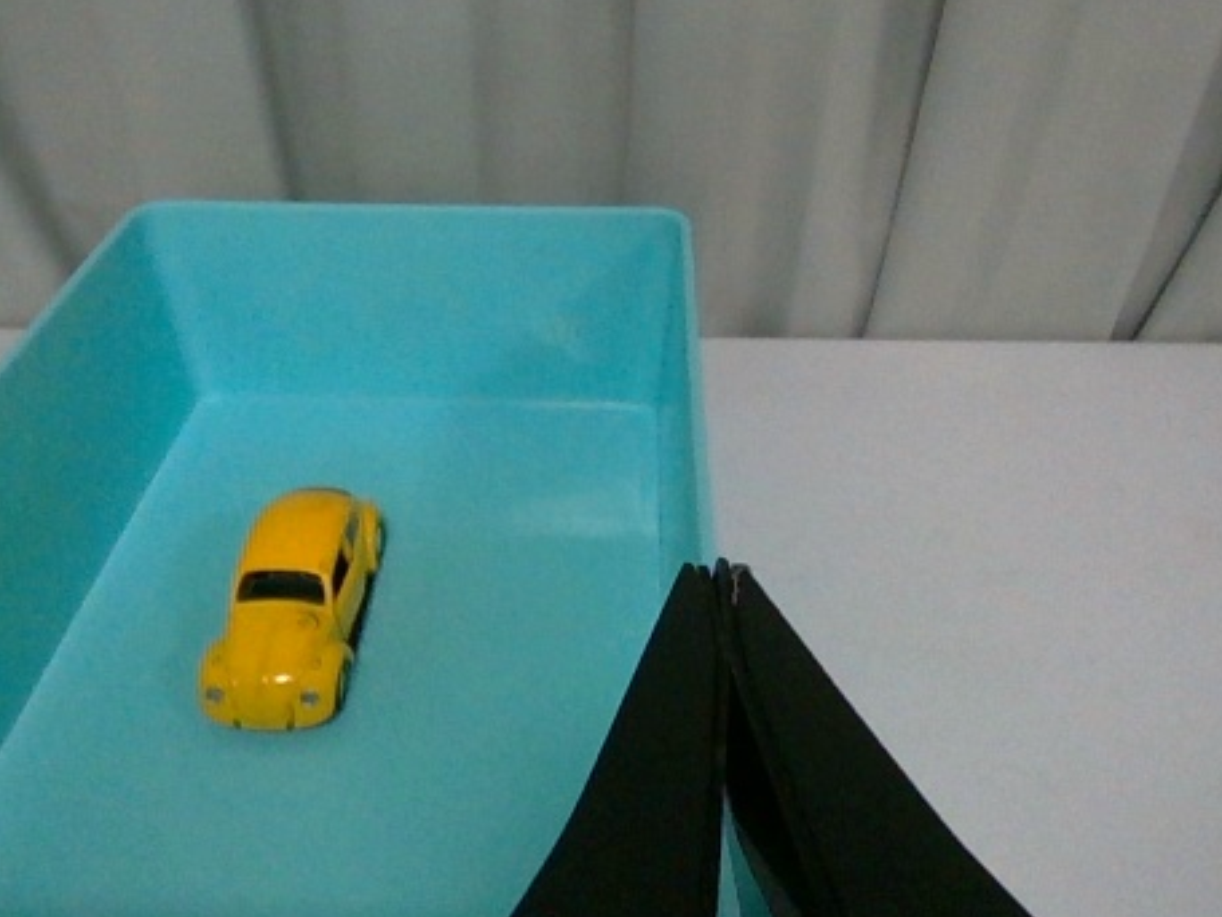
For a two-finger grasp, how wide is the yellow beetle toy seen at (293, 607)?
=> 0.044 m
Which is nearest the camera out of the yellow beetle toy seen at (293, 607) and the teal bin seen at (411, 218)?
=> The yellow beetle toy
Need the yellow beetle toy seen at (293, 607)'s length.
=> 0.088 m
